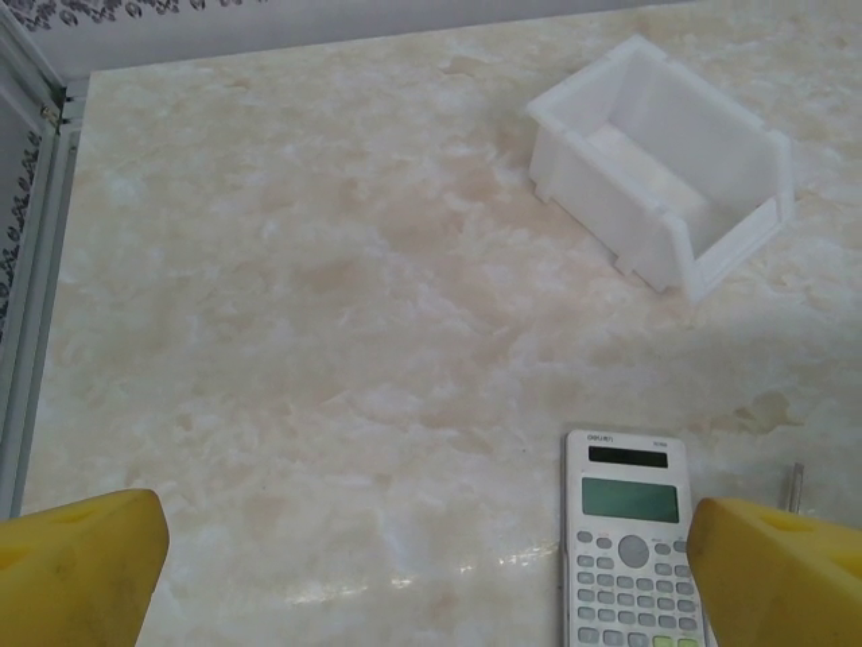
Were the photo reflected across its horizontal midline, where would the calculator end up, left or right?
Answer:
Right.
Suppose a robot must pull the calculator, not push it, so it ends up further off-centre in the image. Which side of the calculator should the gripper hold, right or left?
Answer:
Right.
